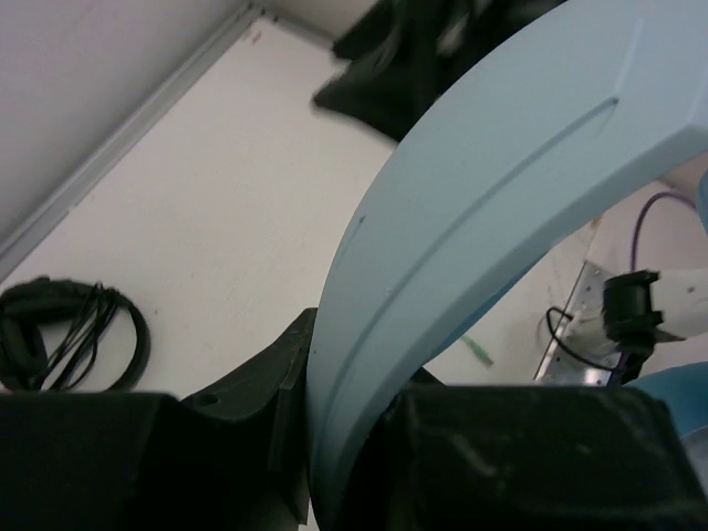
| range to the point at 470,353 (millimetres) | 597 |
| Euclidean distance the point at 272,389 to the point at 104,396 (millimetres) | 48 |
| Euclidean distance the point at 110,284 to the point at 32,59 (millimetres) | 306 |
